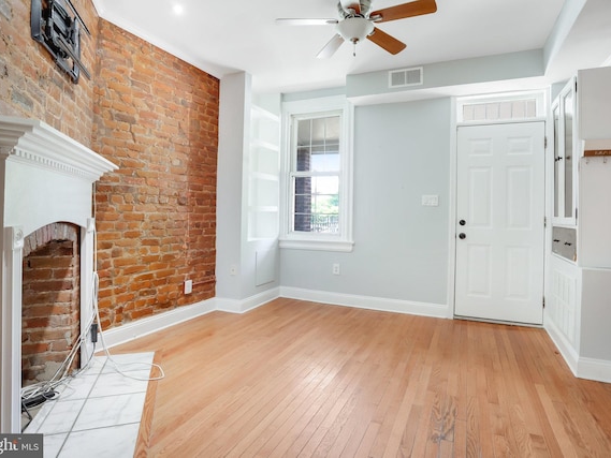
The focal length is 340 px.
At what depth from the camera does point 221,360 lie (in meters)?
2.49

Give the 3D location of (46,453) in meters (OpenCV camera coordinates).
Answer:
(-1.11, 0.96, 1.50)

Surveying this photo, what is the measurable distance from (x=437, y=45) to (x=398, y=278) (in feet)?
7.63

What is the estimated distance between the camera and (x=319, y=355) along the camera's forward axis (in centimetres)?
262

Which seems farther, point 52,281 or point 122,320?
point 122,320

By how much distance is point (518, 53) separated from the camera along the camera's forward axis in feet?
10.1

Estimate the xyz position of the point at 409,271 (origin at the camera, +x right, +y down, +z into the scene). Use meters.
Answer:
(1.15, 0.47, 3.78)

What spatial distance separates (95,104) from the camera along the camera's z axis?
2598 mm

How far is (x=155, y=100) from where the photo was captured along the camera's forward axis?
305 cm

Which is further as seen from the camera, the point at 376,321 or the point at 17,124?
the point at 376,321

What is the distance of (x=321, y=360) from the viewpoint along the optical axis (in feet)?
8.25

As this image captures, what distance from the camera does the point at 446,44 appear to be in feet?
9.86

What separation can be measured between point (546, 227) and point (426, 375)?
2050 mm

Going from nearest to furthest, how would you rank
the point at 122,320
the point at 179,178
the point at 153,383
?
the point at 153,383 < the point at 122,320 < the point at 179,178

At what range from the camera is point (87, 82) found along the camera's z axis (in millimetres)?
2465

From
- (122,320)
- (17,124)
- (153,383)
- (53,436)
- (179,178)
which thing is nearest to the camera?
(17,124)

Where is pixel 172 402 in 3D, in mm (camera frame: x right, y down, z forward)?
(-734, 962, 1922)

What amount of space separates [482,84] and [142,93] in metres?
3.09

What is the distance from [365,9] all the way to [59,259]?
2561 millimetres

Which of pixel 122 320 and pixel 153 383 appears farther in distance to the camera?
pixel 122 320

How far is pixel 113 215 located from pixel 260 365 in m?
1.62

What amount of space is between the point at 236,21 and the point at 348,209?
86.7 inches

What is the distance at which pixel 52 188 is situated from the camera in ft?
5.84
